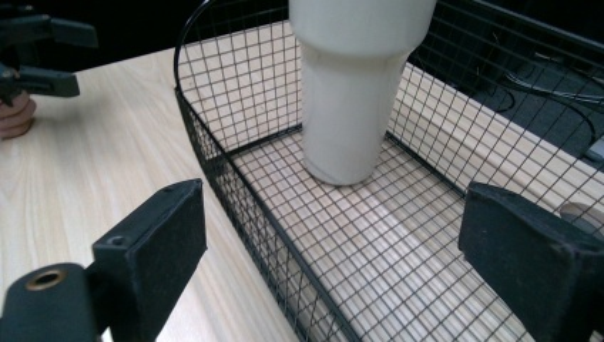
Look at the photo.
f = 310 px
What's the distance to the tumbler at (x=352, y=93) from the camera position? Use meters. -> 0.224 meters.
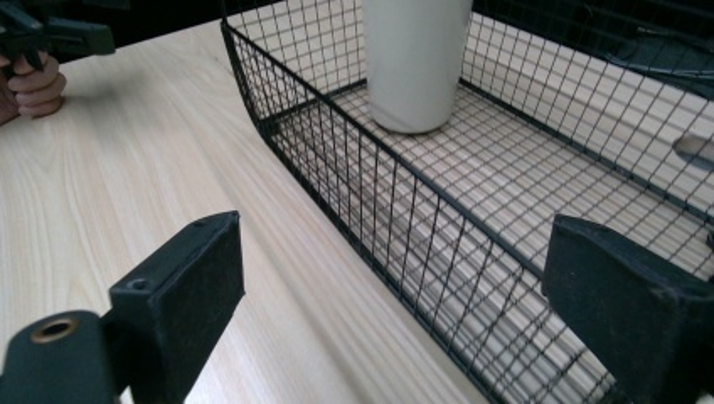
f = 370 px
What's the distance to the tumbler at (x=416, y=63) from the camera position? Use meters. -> 0.270 meters.
